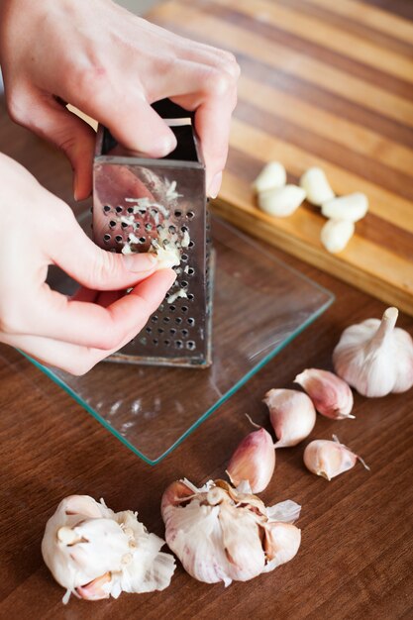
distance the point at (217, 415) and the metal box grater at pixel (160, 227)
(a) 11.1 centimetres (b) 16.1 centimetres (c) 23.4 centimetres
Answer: (a) 11.1 centimetres
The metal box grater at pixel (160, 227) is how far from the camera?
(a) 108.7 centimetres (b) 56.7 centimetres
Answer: (b) 56.7 centimetres
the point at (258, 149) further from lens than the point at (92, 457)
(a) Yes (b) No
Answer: (a) Yes
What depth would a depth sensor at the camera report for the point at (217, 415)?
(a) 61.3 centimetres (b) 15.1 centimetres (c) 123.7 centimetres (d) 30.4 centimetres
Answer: (a) 61.3 centimetres
